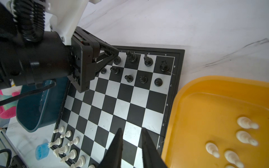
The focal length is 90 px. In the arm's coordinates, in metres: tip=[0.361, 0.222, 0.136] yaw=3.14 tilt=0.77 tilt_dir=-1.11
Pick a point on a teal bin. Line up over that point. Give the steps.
Teal bin: at (36, 109)
Spot straight below the gripper: (150, 116)
Error right in the picture ≈ -0.436 m
Error up in the picture ≈ 0.002 m
Picture right, in the arm's axes = (cos(yaw), sin(yaw)) = (cos(3.14), sin(3.14)) = (-1.000, 0.002)
Picture up, in the arm's axes = (-sin(yaw), cos(yaw)) = (-0.002, -1.000)
Move = error right · picture right + error up · picture up = -0.436 · (-1.000, 0.002) + 0.002 · (-0.002, -1.000) = (0.436, -0.003) m
New position = tip + move = (0.361, 0.222) + (0.436, -0.003) = (0.797, 0.219) m
Length of the move = √(0.436² + (-0.003)²) = 0.436 m
Lined up to begin with (within 0.02 m)? 0.436 ≥ 0.02, so no
